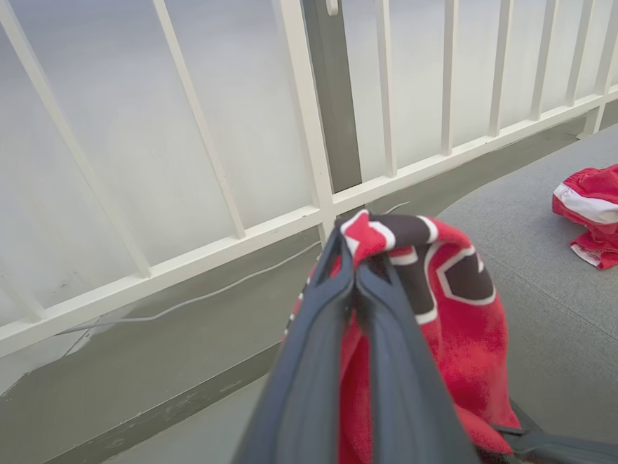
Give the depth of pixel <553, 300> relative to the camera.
42.5cm
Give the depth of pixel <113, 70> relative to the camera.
75.5cm
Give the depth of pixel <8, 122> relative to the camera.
72.7cm
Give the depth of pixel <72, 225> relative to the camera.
87.6cm
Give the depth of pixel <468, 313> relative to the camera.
12.4cm
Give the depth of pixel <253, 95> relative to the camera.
89.1cm
